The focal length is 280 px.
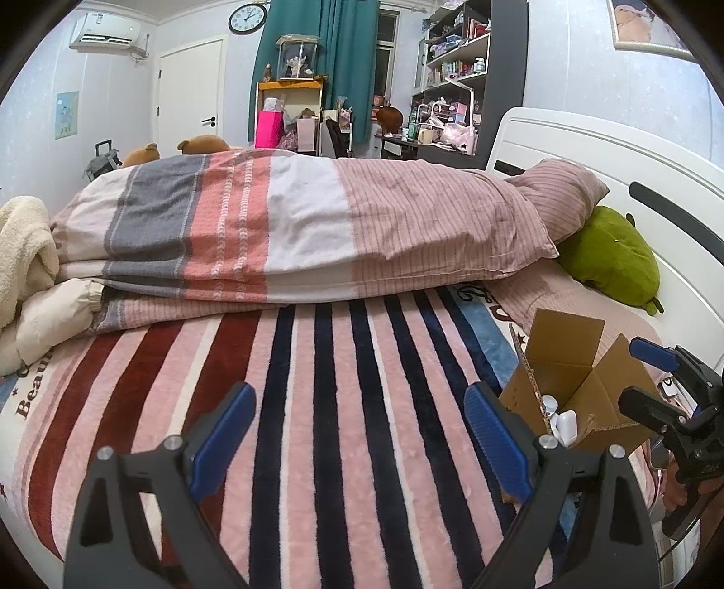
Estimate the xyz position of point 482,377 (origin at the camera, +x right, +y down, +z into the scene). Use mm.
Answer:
(202, 117, 419)

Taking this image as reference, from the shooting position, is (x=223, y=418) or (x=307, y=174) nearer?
(x=223, y=418)

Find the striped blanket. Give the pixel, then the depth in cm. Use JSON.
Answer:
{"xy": [326, 407], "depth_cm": 35.3}

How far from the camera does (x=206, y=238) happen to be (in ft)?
1.43

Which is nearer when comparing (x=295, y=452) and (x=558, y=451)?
(x=558, y=451)

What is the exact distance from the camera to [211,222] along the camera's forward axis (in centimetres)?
45.0

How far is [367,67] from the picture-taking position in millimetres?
1939

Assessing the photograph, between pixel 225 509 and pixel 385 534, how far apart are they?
0.17m

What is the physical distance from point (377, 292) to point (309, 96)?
256.5 centimetres

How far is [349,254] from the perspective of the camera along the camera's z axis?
1.578 feet

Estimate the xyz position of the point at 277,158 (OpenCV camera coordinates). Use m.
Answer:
(-0.199, -0.352, 0.572)

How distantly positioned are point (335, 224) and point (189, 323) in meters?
0.33

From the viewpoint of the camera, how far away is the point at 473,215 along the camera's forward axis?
1.686ft

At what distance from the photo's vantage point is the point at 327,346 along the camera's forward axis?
1.490 ft

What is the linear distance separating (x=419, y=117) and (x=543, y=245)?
2033 mm

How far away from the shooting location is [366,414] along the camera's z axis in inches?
13.82

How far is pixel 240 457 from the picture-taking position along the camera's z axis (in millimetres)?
273

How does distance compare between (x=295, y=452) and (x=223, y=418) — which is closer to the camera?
(x=223, y=418)
